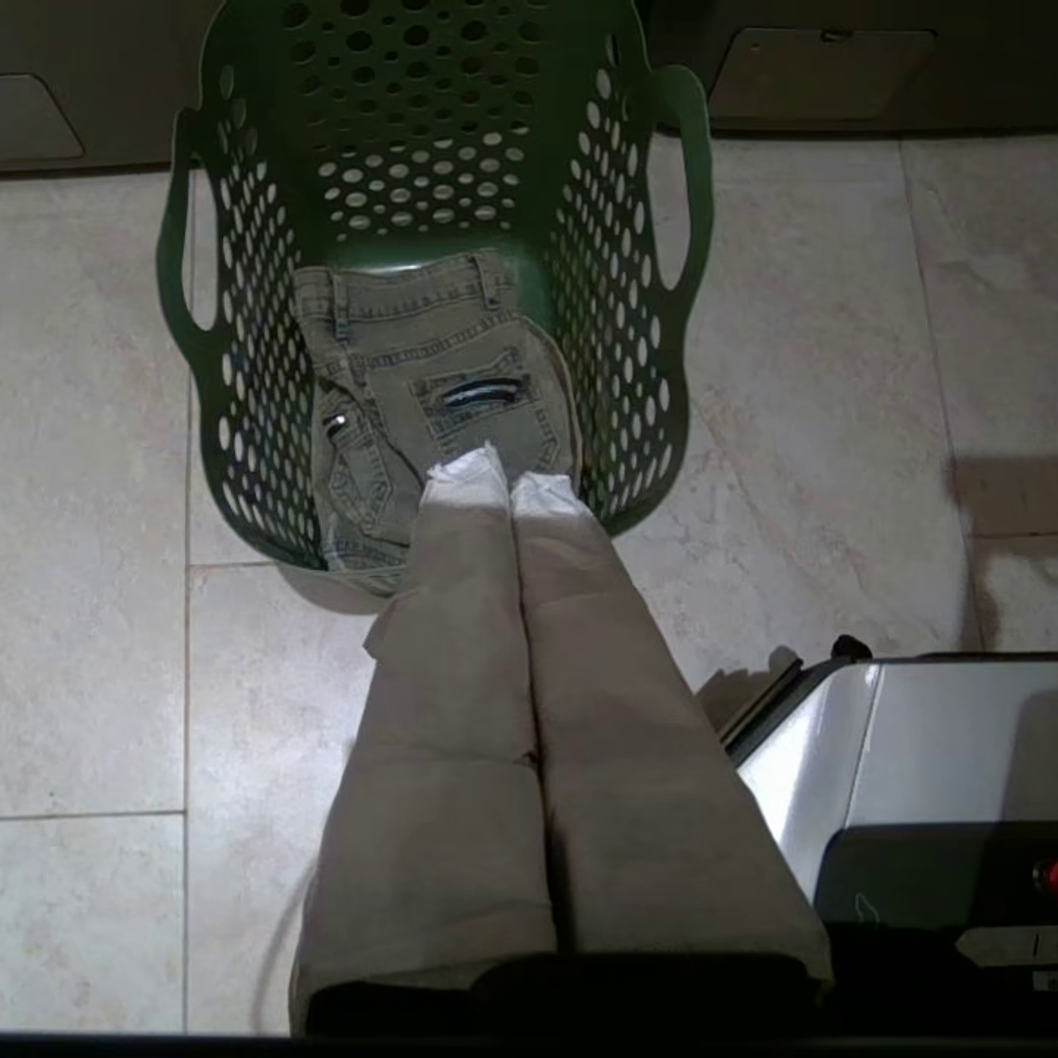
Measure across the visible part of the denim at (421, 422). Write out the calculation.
Physical size ~ 20.7 cm
Edges: (313, 434), (570, 407)
Apparent size = sqrt((570 - 313)**2 + (434 - 407)**2) = 258 px
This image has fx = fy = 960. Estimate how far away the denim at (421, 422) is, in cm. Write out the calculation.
Distance = focal length * physical size / apparent size = 960 * 20.7 / 258 = 77.0 cm
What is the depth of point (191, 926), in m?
0.748
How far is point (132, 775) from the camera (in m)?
0.774
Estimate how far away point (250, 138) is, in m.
0.656
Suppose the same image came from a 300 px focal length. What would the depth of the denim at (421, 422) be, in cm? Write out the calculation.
Distance = focal length * physical size / apparent size = 300 * 20.7 / 258 = 24.1 cm
